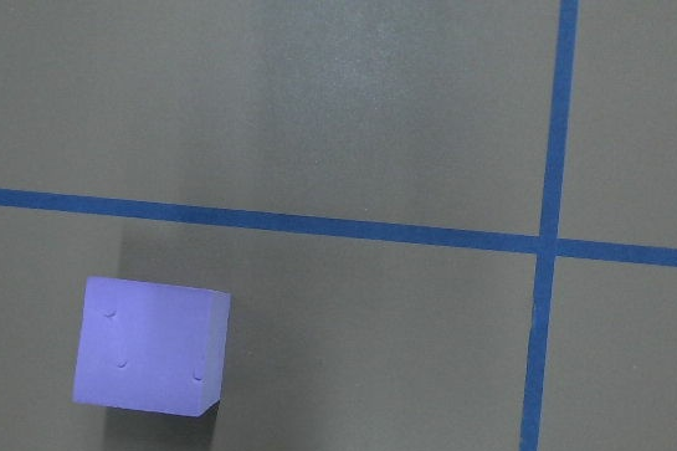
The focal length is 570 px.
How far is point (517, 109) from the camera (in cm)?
32.3
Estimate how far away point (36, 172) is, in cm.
33.6
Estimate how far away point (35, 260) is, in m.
0.34
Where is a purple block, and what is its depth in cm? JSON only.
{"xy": [152, 344], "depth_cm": 26.9}
